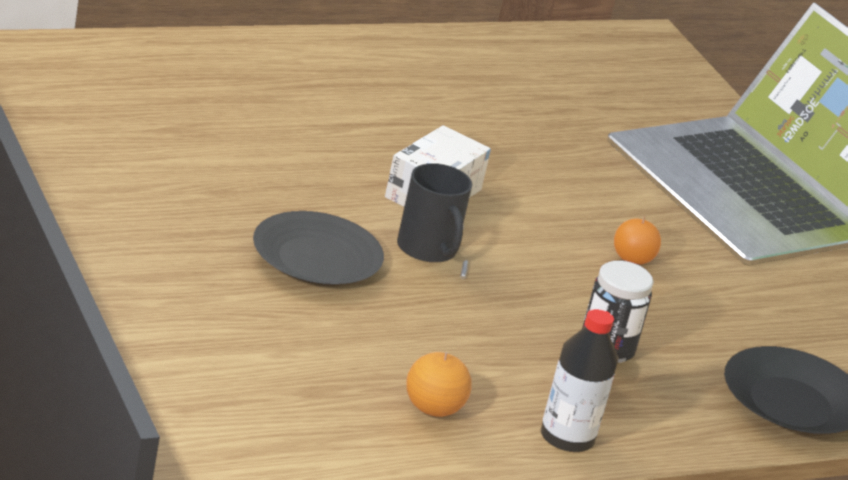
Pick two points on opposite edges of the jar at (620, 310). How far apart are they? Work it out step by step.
True size ~ 7.0 cm
Endpoints: (589, 302), (645, 318)
Apparent size = sqrt((645 - 589)**2 + (318 - 302)**2) = 58 px
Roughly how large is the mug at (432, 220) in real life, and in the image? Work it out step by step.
True size ~ 12.8 cm
Endpoints: (424, 261), (445, 164)
Apparent size = sqrt((445 - 424)**2 + (261 - 164)**2) = 99 px
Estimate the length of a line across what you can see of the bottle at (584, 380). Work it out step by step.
True size ~ 6.5 cm
Endpoints: (555, 372), (610, 387)
Apparent size = sqrt((610 - 555)**2 + (387 - 372)**2) = 57 px
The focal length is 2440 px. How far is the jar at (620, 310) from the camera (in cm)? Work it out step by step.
Depth = focal length * true size / apparent size = 2440 * 7.0 / 58 = 294.5 cm
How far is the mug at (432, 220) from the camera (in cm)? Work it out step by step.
Depth = focal length * true size / apparent size = 2440 * 12.8 / 99 = 315.5 cm
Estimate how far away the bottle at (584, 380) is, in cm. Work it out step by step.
Depth = focal length * true size / apparent size = 2440 * 6.5 / 57 = 278.2 cm
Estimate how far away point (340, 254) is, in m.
3.078
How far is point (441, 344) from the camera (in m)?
2.957
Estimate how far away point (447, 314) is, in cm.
301.6
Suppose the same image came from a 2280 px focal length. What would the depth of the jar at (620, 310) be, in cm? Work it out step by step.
Depth = focal length * true size / apparent size = 2280 * 7.0 / 58 = 275.2 cm
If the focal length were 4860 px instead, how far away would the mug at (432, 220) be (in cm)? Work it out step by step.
Depth = focal length * true size / apparent size = 4860 * 12.8 / 99 = 628.4 cm
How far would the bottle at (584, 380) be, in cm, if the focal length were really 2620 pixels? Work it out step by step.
Depth = focal length * true size / apparent size = 2620 * 6.5 / 57 = 298.8 cm
